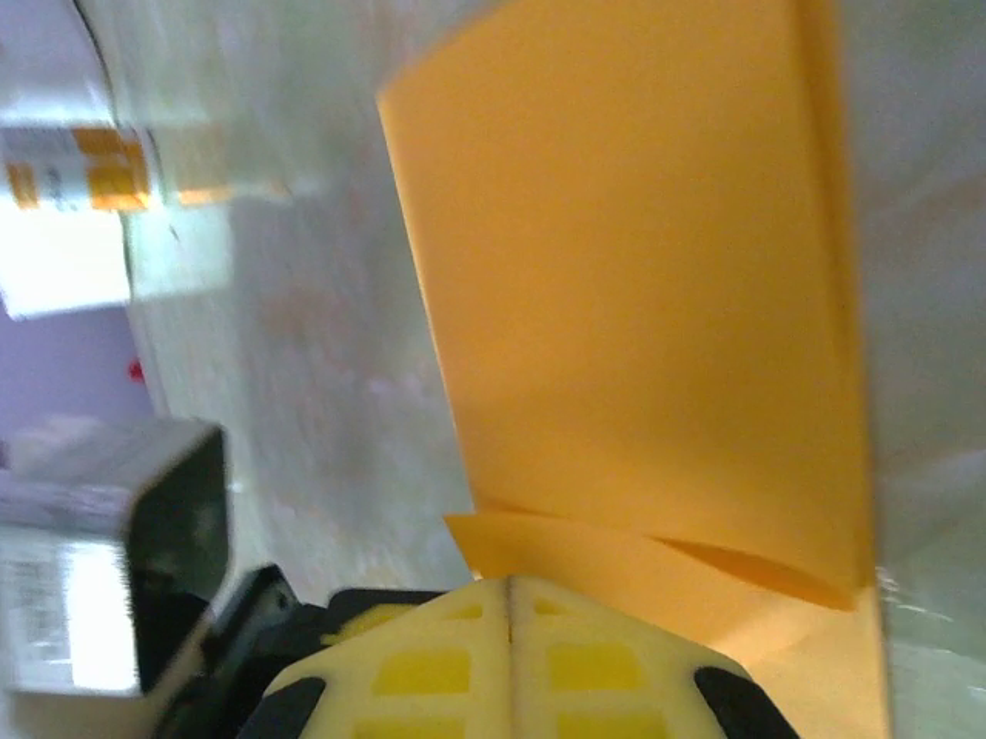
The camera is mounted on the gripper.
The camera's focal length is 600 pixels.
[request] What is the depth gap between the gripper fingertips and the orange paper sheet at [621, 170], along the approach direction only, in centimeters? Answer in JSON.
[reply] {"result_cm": 4.0}
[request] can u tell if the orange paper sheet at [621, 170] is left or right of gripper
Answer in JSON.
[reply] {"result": "right"}
